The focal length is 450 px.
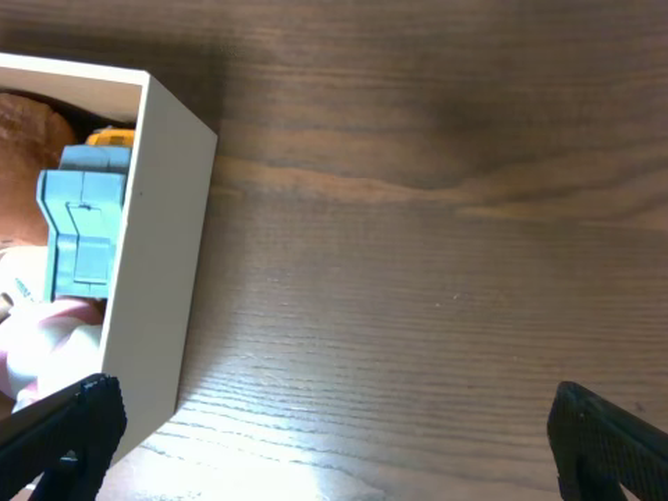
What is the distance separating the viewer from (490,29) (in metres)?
0.29

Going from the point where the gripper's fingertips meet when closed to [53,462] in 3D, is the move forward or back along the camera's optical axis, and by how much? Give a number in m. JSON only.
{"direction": "back", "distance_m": 0.020}

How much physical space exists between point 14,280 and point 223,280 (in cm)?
13.4

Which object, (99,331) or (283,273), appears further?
(283,273)

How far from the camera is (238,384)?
29.0cm

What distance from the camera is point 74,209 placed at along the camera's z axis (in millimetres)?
221

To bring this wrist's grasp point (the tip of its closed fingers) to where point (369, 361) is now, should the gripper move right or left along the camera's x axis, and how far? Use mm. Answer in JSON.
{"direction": "right", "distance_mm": 24}

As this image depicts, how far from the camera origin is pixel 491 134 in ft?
0.94

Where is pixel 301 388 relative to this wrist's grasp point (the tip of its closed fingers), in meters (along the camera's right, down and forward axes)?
(-0.020, 0.054, 0.193)

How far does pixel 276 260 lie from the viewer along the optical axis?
292 mm

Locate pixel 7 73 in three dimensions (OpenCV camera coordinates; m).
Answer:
(-0.157, -0.085, 0.213)

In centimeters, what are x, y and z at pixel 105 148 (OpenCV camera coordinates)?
(-11.8, -5.3, 23.1)

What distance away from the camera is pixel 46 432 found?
0.241 ft

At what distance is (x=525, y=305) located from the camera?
11.14 inches

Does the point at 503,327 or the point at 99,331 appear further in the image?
the point at 503,327

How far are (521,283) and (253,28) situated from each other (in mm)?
239

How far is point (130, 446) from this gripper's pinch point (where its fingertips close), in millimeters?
185

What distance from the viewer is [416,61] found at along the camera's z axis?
29.1cm

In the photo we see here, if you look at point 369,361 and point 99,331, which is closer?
point 99,331

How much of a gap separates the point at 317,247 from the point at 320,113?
0.285 ft

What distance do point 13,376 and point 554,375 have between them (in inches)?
12.40

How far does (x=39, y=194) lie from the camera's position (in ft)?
0.71

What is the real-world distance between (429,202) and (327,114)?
87 mm

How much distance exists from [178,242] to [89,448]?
0.587 ft

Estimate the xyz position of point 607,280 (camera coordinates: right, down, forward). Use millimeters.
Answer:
(170, 19, 281)
